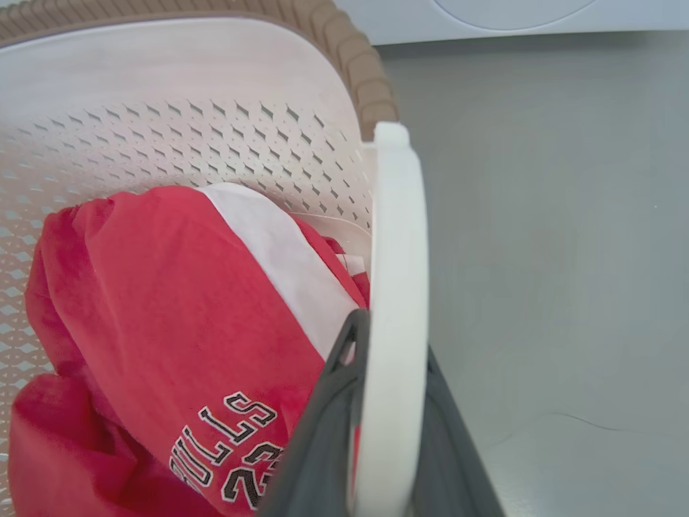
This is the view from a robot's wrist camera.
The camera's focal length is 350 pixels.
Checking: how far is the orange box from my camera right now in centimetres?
I can't spot any orange box.

